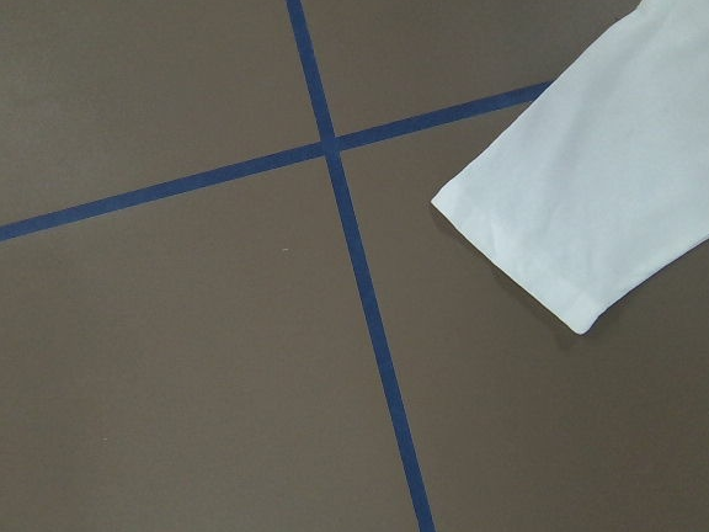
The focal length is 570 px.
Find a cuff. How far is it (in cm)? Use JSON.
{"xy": [521, 254], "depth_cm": 37.2}
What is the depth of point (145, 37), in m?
0.389
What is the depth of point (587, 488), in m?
0.368
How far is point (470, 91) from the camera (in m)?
0.379
